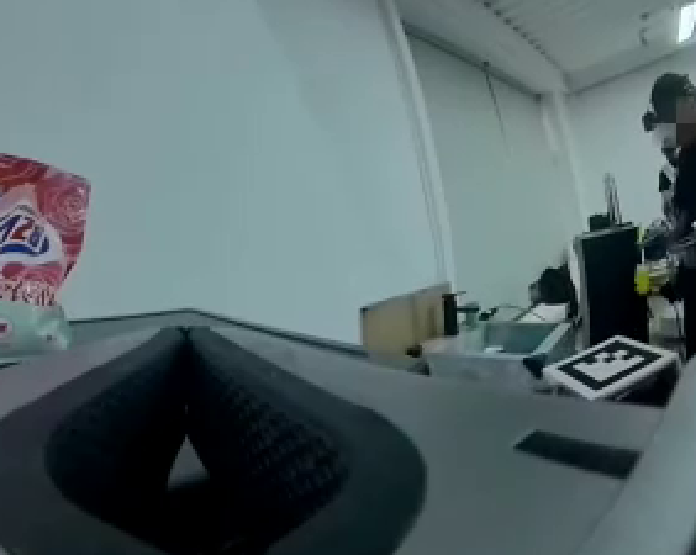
**Question:** Determine whether the bag seen at 1,257 is positioned farther from the camera than pixel 72,238. Return a boolean.
**Answer:** False

**Question:** Determine whether pixel 376,316 is positioned farther from the camera than pixel 67,183. Return a boolean.
**Answer:** True

**Question:** Determine whether pixel 136,213 is positioned farther from the camera than pixel 452,28. Return a boolean.
**Answer:** False

**Question:** From the bag seen at 1,257, how far is pixel 452,28, in inches? Answer in a sentence.
**Answer:** The vector from the bag seen at 1,257 to pixel 452,28 has a length of 127.4 inches.

**Question:** how far is pixel 136,213 from pixel 72,238 in real life
In inches, please. Answer in a sentence.
**Answer:** The actual distance between pixel 72,238 and pixel 136,213 is close to 20.2 inches.

**Question:** How much distance lies between pixel 376,316 and pixel 67,183, point to point, in inches? Tell me briefly.
**Answer:** The distance separating pixel 376,316 and pixel 67,183 is roughly 50.5 inches.

**Question:** I'm wondering how far pixel 230,173 is from pixel 201,20. In inches, please. Answer in a sentence.
**Answer:** Measured in 3D, the distance from pixel 201,20 to pixel 230,173 is 22.3 inches.

**Question:** Can you tell how far pixel 201,20 is from the camera, in inches? Tell me briefly.
**Answer:** Pixel 201,20 sits 39.2 inches from the camera.

